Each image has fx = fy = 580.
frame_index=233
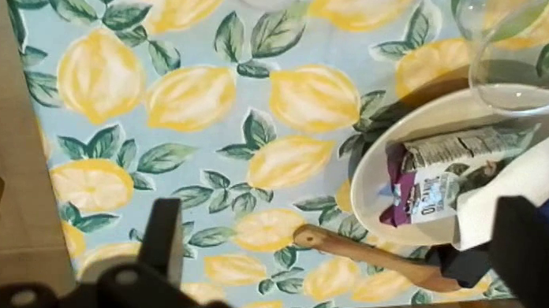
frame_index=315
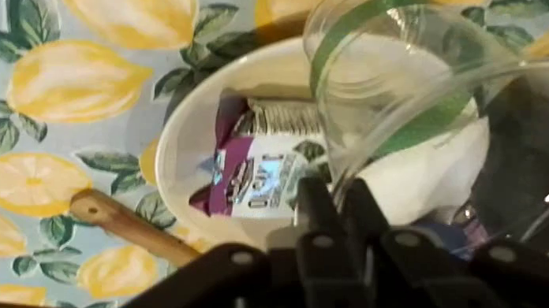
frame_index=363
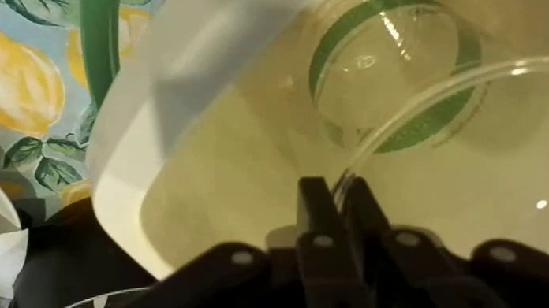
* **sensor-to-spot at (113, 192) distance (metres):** 0.150
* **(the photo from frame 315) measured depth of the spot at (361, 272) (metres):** 0.124
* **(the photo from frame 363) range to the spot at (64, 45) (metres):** 0.353
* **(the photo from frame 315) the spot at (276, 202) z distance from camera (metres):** 0.394
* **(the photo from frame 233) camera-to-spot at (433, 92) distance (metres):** 0.518
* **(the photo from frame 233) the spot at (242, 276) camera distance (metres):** 0.681
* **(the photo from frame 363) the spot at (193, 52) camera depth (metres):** 0.122
